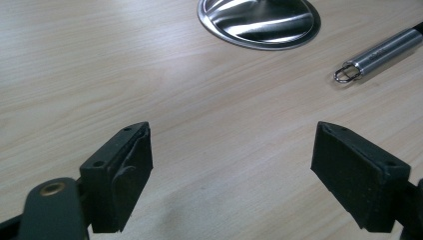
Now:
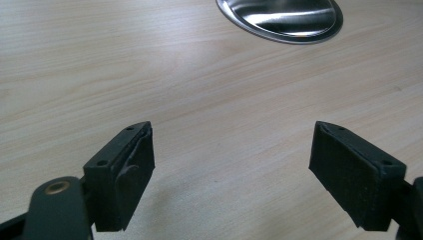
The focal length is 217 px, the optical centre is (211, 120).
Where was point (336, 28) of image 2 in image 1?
[314, 31]
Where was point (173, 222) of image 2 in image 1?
[164, 230]
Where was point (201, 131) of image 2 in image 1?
[187, 142]
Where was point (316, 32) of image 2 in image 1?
[295, 37]
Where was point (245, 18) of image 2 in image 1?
[226, 30]
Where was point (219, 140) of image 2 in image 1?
[205, 149]
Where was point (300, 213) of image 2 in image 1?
[284, 212]
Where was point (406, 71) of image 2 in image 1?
[383, 67]
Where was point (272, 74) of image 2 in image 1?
[254, 81]
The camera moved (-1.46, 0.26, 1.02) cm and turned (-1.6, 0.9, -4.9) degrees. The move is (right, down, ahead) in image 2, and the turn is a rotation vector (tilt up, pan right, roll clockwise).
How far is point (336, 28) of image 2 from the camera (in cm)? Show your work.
Match in image 1: (314, 31)
Lens distortion: small
Corrected for the turn = (314, 31) rotated by (1.6, -0.9, 4.9) degrees = (318, 34)
Disparity in x = 318 - 336 = -18 px
Pixels from centre = 318 - 211 = 107 px
Depth = (focal length * move right - pixels from centre * move ahead) / disparity = (217 * (-1.46) - 107 * 1.02) / (-18) = (-316.82 - 109.14) / (-18) = -425.96 / (-18) = 23.7 cm
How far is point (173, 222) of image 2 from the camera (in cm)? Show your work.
Match in image 1: (164, 230)
Lens distortion: small
Corrected for the turn = (164, 230) rotated by (1.6, -0.9, 4.9) degrees = (152, 218)
Disparity in x = 152 - 173 = -21 px
Pixels from centre = 152 - 211 = -59 px
Depth = (focal length * move right - pixels from centre * move ahead) / disparity = (217 * (-1.46) - (-59) * 1.02) / (-21) = (-316.82 - (-60.18)) / (-21) = -256.64 / (-21) = 12.2 cm
